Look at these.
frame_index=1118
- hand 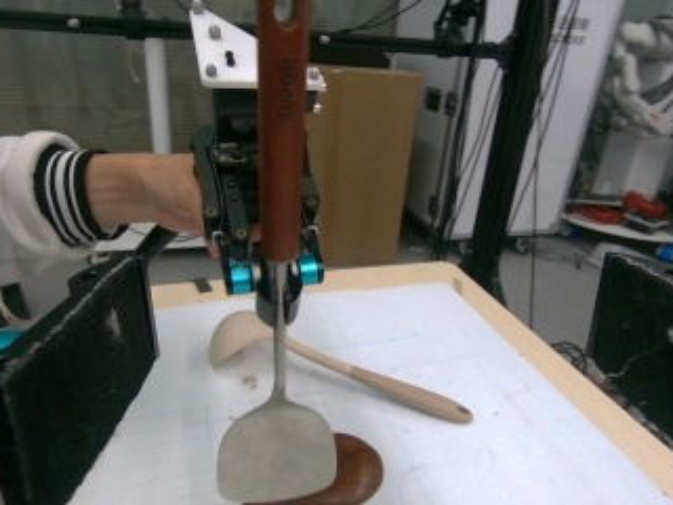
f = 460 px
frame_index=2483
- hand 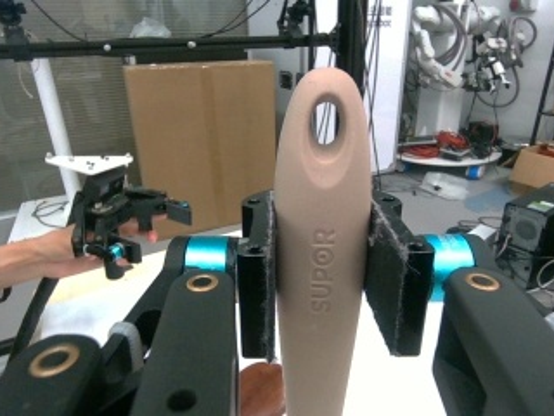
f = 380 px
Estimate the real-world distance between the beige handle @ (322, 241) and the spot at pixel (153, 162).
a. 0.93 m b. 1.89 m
b
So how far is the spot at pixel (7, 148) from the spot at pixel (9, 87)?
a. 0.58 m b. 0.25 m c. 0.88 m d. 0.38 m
d
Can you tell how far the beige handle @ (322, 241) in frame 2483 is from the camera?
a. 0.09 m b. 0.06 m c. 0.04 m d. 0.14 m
a
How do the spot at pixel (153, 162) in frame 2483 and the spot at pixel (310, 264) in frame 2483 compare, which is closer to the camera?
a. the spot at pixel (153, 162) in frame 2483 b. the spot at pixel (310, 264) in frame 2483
b
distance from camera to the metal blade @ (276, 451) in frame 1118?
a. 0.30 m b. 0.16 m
a
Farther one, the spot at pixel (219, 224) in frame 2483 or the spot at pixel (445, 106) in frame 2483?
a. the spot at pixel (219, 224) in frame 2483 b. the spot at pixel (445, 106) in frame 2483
b
